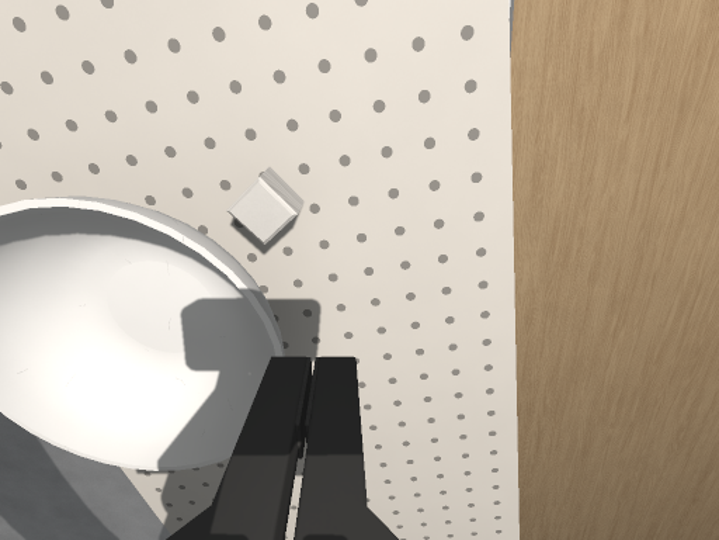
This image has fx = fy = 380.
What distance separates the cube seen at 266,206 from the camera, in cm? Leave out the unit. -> 15.3
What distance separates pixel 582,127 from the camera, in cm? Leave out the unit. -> 84.9
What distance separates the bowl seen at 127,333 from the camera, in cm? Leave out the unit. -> 20.6
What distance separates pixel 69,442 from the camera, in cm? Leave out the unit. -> 19.0
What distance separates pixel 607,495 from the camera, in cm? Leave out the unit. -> 145.2
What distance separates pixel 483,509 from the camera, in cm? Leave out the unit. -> 27.8
